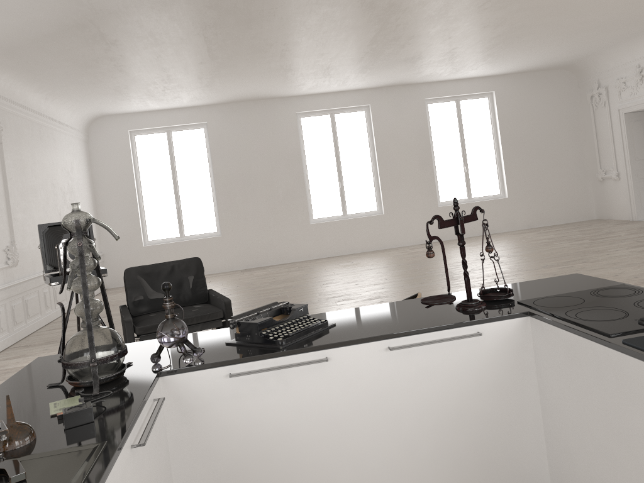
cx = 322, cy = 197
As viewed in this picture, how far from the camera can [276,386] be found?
6.88 ft

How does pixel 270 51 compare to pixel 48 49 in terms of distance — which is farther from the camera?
pixel 270 51

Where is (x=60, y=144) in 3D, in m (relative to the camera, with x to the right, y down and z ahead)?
(-4.91, -0.99, 10.43)

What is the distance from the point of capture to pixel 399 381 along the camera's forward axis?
7.08 feet

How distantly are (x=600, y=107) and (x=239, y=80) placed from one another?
8591 mm

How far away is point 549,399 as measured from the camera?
2157mm

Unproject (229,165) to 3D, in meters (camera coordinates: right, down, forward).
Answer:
(-2.12, -0.72, 12.73)

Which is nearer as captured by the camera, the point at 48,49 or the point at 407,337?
the point at 407,337

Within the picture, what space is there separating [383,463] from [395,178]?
11296 mm

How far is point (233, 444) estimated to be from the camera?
2.07m

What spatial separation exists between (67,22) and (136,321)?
3.62 metres

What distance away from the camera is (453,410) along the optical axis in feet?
7.17

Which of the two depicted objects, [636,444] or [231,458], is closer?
[636,444]

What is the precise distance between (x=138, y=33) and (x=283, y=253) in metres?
6.81

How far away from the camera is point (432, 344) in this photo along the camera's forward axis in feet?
7.15

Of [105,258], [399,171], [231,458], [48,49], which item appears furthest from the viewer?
[399,171]

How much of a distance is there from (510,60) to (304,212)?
566cm

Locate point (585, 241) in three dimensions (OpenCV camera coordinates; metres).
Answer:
(4.82, 0.82, 10.18)

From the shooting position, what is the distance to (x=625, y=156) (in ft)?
41.0

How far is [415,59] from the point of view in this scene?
35.0ft

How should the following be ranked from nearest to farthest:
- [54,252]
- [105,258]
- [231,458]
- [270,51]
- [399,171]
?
[231,458] → [54,252] → [270,51] → [105,258] → [399,171]

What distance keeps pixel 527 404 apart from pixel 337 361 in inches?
31.3

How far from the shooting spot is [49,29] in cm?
660
